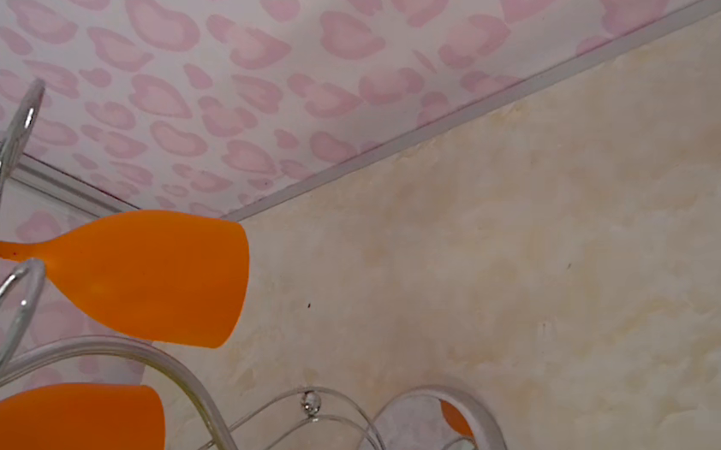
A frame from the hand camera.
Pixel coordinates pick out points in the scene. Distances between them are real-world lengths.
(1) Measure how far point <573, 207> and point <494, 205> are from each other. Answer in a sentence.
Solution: The straight-line distance between point <573, 207> and point <494, 205> is 77 millimetres.
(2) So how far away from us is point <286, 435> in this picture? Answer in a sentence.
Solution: The distance between the camera and point <286, 435> comes out to 583 millimetres.
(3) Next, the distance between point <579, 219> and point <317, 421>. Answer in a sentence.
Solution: Point <317, 421> lies at a distance from point <579, 219> of about 303 millimetres.
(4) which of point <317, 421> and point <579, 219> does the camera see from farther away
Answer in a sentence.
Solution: Depth comparison of point <317, 421> and point <579, 219>: the farther is point <317, 421>.
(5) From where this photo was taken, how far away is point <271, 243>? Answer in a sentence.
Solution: The distance between the camera and point <271, 243> comes out to 756 millimetres.
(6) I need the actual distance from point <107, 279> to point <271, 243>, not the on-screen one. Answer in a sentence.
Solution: The actual distance between point <107, 279> and point <271, 243> is close to 402 millimetres.
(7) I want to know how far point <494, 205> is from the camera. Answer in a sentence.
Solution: The distance between the camera and point <494, 205> comes out to 499 millimetres.
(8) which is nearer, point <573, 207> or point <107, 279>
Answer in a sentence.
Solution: Of point <107, 279> and point <573, 207>, the one nearer the lens is point <107, 279>.
